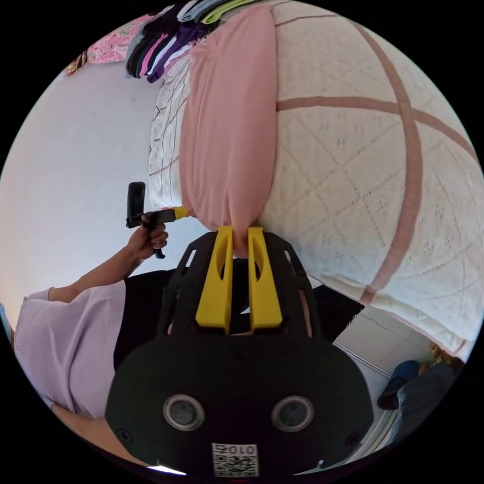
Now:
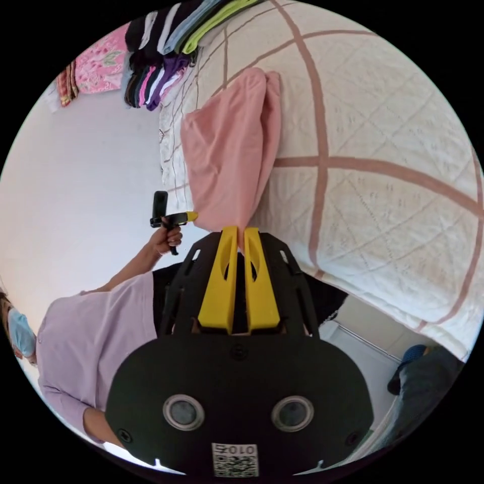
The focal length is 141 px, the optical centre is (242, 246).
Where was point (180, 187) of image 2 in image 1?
[166, 167]
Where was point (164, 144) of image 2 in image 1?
[158, 121]
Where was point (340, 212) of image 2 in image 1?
[441, 198]
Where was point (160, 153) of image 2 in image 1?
[151, 131]
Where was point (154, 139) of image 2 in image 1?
[148, 117]
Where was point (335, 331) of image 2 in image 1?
hidden
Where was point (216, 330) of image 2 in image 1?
on the gripper
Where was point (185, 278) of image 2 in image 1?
on the gripper
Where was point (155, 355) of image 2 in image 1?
on the gripper
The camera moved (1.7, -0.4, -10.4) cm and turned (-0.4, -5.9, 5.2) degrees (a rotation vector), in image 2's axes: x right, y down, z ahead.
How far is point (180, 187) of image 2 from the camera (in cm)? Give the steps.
Same point in image 1: (166, 167)
Lens distortion: too large to triangulate
Depth by eye ≈ 54.3 cm
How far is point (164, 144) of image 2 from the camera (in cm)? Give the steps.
Same point in image 1: (158, 121)
Lens distortion: too large to triangulate
Depth by eye ≈ 59.9 cm
